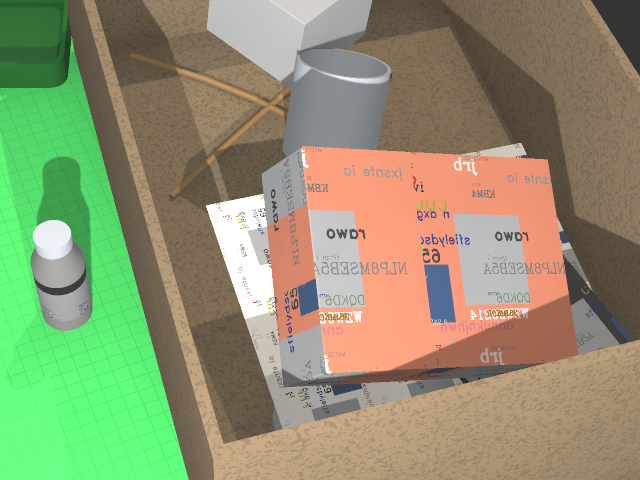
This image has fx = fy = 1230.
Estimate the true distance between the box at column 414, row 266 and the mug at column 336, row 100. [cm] In the real scene, the box at column 414, row 266 and the mug at column 336, row 100 are separated by 20.1 centimeters, point to point.
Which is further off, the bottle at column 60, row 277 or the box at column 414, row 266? In terms of distance to the camera, between the bottle at column 60, row 277 and the box at column 414, row 266 the larger belongs to the bottle.
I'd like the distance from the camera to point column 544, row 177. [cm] Point column 544, row 177 has a depth from the camera of 93.0 centimeters.
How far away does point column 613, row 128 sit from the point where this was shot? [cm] In camera coordinates, point column 613, row 128 has a depth of 100.2 centimeters.
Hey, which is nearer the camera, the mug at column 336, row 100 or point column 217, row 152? Of point column 217, row 152 and the mug at column 336, row 100, the one nearer the lens is the mug at column 336, row 100.
